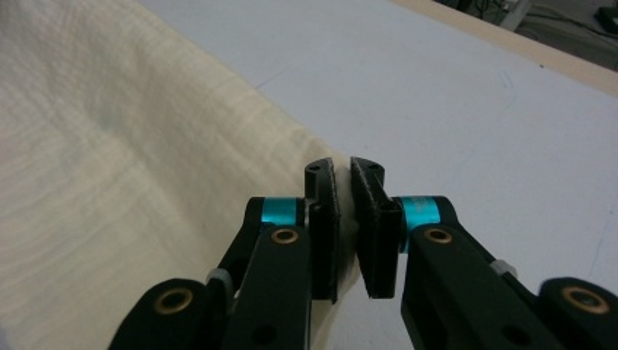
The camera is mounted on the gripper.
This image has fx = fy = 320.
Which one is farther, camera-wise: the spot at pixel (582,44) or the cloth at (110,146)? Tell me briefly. The spot at pixel (582,44) is further.
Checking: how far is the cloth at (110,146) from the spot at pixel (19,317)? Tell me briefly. That's roughly 86 mm.
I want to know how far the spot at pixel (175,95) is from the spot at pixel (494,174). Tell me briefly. Somewhere around 177 mm.
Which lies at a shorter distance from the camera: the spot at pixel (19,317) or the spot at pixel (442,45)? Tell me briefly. The spot at pixel (19,317), I think.
